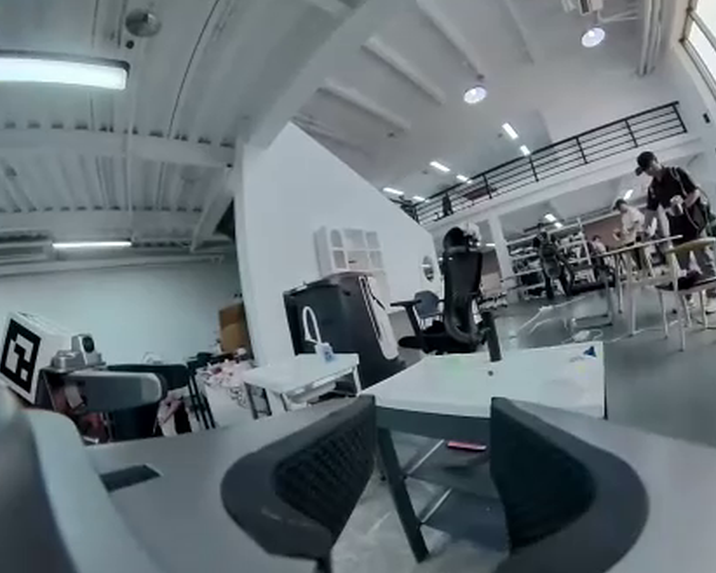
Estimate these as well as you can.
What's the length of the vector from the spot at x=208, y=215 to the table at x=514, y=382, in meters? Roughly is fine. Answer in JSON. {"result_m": 4.0}
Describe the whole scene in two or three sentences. This is a wide, distorted view of a large indoor workspace with a high white ceiling and bright lights. Tables and chairs are spread across a grey floor, with a white partition wall near the middle. A few people are at the right, below an upper level.
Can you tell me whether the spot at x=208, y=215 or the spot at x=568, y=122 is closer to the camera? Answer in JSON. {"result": "spot at x=208, y=215"}
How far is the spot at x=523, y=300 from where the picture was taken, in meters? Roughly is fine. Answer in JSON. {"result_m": 5.6}
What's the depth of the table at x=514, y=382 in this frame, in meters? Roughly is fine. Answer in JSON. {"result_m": 0.6}
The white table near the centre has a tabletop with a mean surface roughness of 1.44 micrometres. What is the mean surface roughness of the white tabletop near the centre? 1.44 micrometres
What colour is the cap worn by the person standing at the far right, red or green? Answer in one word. Black
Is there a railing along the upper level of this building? Yes, a railing runs along the upper level.
